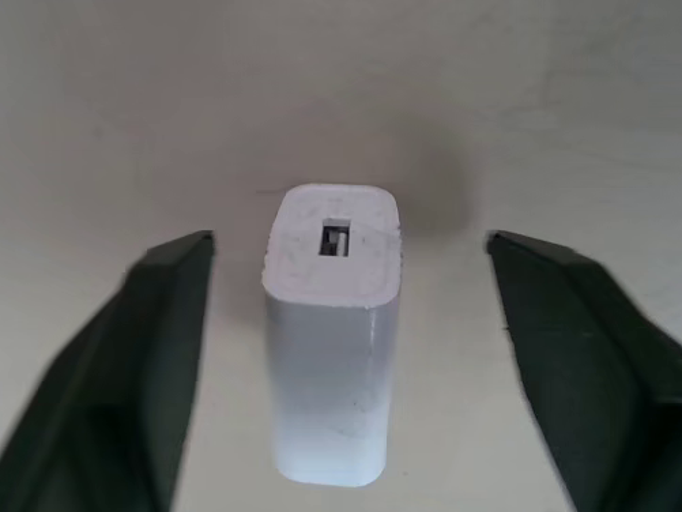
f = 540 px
[request] Whats the length of the white charger seen at (332, 328)
Round it. Say it as you would aloud.
[reply] six centimetres
